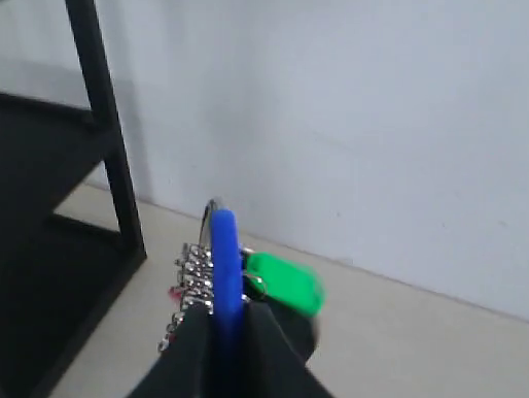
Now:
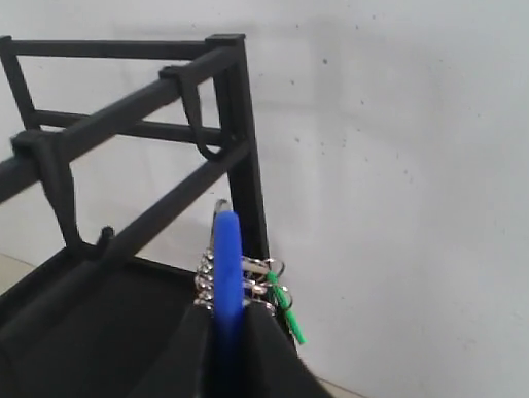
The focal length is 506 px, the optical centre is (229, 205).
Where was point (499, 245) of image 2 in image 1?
[301, 74]
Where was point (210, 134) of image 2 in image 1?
out of view
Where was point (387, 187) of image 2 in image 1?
[217, 24]
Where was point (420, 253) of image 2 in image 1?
[246, 86]
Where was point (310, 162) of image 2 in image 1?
[153, 1]
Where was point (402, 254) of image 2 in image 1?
[233, 88]
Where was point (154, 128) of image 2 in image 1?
out of view
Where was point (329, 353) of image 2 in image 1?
[184, 189]
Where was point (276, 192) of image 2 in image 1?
[128, 34]
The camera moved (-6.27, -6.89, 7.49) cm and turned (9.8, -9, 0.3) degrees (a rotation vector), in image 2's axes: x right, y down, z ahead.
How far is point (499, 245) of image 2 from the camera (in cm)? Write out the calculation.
Same point in image 1: (301, 74)
Lens distortion: small
With the camera's turn undone = (301, 74) rotated by (-9.8, 9, -0.3) degrees = (381, 160)
Parallax in x = 381 - 499 = -118 px
Pixels from centre = 381 - 229 = 152 px
Depth = (focal length * move right - pixels from centre * move ahead) / parallax = (506 * (-6.27) - 152 * 7.49) / (-118) = (-3172.62 - 1138.48) / (-118) = -4311.1 / (-118) = 36.5 cm
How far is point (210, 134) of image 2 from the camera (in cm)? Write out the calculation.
Same point in image 1: out of view, so can't triangulate
Estimated depth: about 34.8 cm
